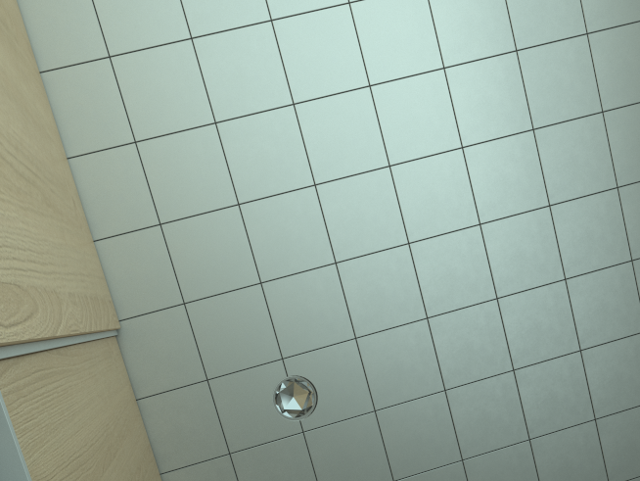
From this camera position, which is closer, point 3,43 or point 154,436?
point 3,43

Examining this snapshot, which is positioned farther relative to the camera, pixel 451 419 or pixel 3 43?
pixel 451 419

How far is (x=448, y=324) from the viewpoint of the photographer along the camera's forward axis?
141 inches

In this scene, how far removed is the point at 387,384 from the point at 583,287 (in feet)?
3.21

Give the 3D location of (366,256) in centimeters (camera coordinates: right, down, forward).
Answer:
(20, 7, 356)

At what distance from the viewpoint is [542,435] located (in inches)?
142

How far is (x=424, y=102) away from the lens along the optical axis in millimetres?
3648

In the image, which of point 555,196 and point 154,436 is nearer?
point 154,436

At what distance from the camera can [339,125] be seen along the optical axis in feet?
11.8

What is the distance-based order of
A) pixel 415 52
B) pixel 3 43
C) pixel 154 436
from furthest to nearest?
pixel 415 52, pixel 154 436, pixel 3 43

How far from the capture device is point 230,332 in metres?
3.46

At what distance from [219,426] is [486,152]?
5.29 feet

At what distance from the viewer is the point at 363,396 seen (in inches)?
138

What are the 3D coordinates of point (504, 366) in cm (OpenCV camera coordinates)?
(81, 54, 360)

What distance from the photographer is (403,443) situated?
3.51m

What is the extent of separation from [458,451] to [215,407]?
1.07 m

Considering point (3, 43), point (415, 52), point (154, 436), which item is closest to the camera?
point (3, 43)

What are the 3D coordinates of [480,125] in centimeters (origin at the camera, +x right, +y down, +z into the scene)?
(67, -46, 367)

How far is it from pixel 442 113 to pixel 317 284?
0.88 m

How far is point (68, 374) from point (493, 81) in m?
2.31

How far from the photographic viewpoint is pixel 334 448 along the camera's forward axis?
347cm

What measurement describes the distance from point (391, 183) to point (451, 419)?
1.03 m

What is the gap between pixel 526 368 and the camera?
3.61 m
